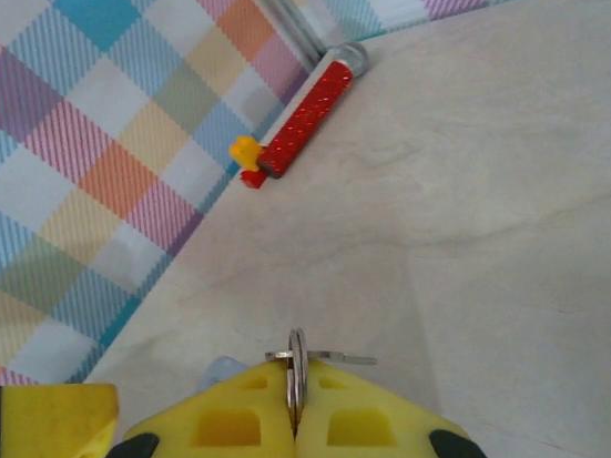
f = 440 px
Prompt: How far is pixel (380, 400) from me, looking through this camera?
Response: 0.074 meters

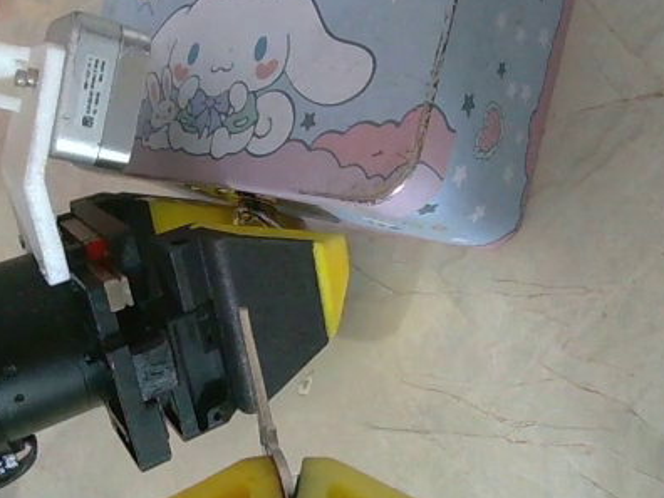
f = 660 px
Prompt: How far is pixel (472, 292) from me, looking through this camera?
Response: 0.231 meters

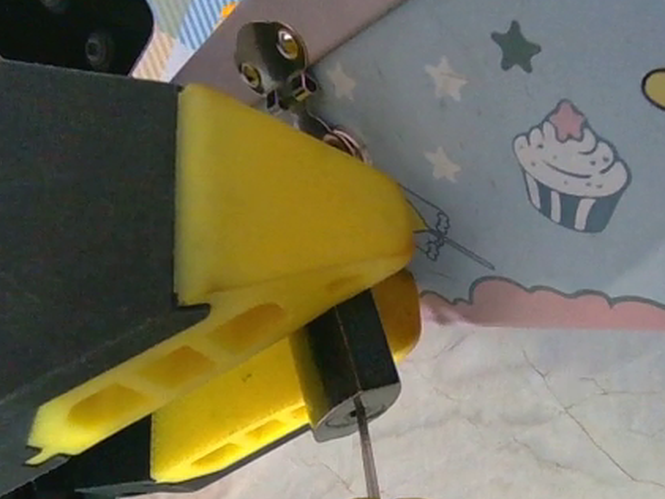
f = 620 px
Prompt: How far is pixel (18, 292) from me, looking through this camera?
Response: 0.080 meters

